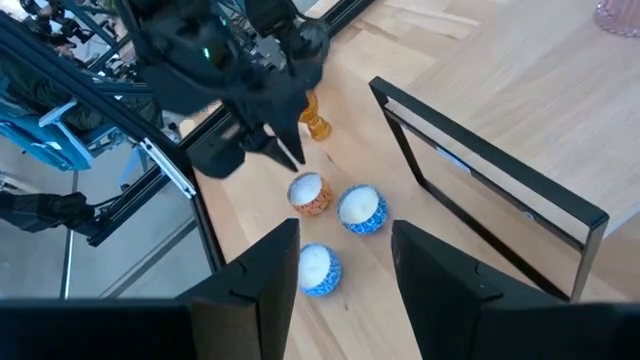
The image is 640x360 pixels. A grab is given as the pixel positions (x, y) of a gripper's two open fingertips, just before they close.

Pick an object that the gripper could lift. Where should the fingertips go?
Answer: [[419, 155], [494, 140]]

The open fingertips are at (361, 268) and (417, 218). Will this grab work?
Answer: No

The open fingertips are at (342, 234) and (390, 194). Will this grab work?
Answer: Yes

